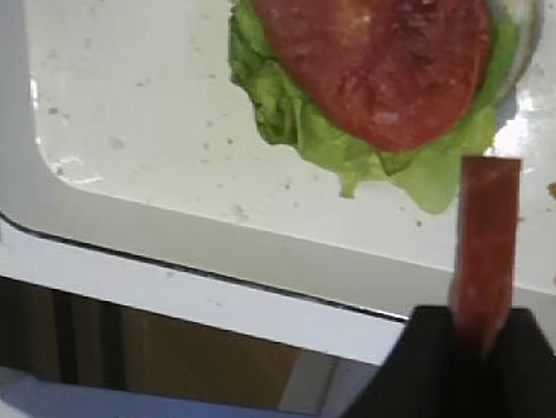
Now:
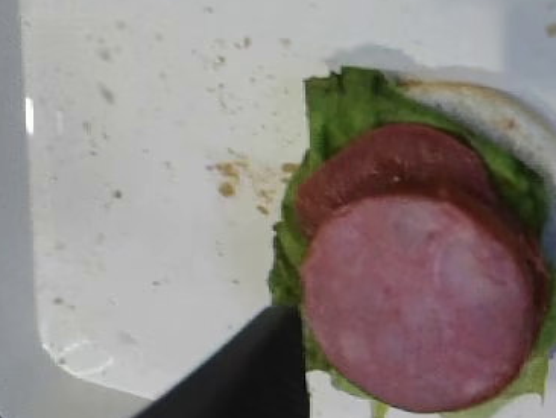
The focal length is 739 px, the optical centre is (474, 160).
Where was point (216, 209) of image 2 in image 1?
[190, 3]
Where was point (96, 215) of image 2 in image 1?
[84, 20]
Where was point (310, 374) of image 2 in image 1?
[285, 166]
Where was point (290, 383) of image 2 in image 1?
on the gripper
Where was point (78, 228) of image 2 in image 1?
[68, 35]
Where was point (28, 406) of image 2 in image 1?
[27, 206]
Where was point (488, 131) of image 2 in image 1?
out of view
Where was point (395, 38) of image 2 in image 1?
out of view
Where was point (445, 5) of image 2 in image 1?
out of view
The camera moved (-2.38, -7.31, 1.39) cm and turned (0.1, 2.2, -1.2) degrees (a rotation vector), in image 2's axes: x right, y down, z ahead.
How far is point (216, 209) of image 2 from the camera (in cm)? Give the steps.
Same point in image 1: (190, 3)
Lens distortion: small
Corrected for the turn = (190, 3) rotated by (-0.1, -2.2, 1.2) degrees = (160, -4)
Disparity in y = -4 − 209 = -213 px
Pixels from centre = -4 − 160 = -164 px
Depth = (focal length × move down − pixels from centre × move ahead) ÷ disparity = (739 × (-7.31) − (-164) × 1.39) ÷ (-213) = (-5402.09 − (-227.96)) ÷ (-213) = -5174.13 ÷ (-213) = 24.3 cm
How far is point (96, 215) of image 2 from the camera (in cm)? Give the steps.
Same point in image 1: (84, 20)
Lens distortion: small
Corrected for the turn = (84, 20) rotated by (-0.1, -2.2, 1.2) degrees = (50, 10)
Disparity in y = 10 − 215 = -205 px
Pixels from centre = 10 − 160 = -150 px
Depth = (focal length × move down − pixels from centre × move ahead) ÷ disparity = (739 × (-7.31) − (-150) × 1.39) ÷ (-205) = (-5402.09 − (-208.5)) ÷ (-205) = -5193.59 ÷ (-205) = 25.3 cm
